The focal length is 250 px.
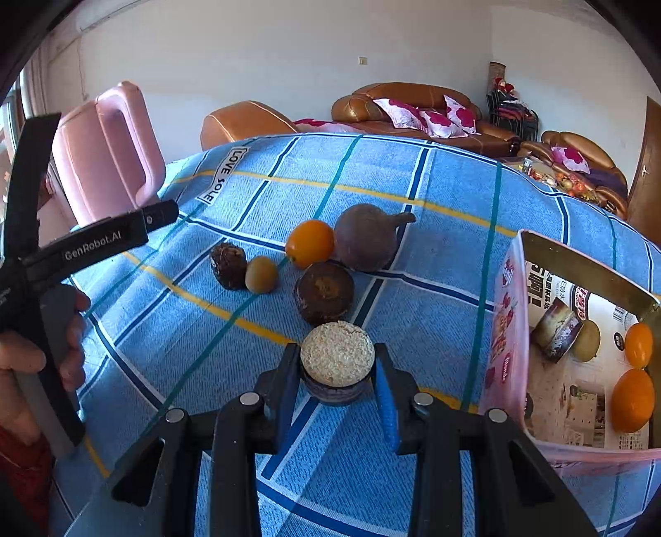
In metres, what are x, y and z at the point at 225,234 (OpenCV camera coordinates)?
(-0.108, -0.050, 0.236)

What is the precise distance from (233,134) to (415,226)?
967 millimetres

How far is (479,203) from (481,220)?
0.02 m

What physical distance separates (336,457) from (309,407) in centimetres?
3.0

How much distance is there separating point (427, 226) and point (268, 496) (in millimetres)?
221

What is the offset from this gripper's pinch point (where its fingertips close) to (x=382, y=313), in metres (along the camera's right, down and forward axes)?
(0.031, -0.018, 0.031)

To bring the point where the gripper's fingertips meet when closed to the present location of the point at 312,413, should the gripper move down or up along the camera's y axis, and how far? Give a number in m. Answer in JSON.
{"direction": "down", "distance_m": 0.029}

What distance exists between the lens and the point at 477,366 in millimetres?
129

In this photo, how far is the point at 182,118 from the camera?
1.43 m

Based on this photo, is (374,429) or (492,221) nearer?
(374,429)

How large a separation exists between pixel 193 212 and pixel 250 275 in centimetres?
16.5

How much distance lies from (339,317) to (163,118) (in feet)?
7.27

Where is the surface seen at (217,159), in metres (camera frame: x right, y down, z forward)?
(-0.163, -0.175, 0.299)

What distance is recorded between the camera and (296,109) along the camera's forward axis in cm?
185.3

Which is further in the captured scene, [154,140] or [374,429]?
[154,140]

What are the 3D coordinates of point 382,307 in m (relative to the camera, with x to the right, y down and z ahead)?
(0.032, 0.015, 0.164)

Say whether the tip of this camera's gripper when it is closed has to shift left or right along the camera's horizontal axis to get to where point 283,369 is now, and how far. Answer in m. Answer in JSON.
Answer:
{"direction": "left", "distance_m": 0.020}

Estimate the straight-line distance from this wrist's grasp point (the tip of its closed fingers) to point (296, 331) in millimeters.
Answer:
37

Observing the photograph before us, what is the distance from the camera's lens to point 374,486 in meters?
0.09

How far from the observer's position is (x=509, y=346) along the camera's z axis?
0.334ft

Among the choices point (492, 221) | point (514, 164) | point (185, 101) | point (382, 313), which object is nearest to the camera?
point (382, 313)

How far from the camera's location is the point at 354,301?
170 mm

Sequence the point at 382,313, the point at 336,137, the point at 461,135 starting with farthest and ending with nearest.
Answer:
the point at 461,135 → the point at 336,137 → the point at 382,313

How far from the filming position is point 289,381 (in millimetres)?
89

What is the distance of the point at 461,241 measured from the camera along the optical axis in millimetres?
194

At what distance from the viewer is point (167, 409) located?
4.56 inches

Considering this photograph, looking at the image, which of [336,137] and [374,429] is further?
[336,137]
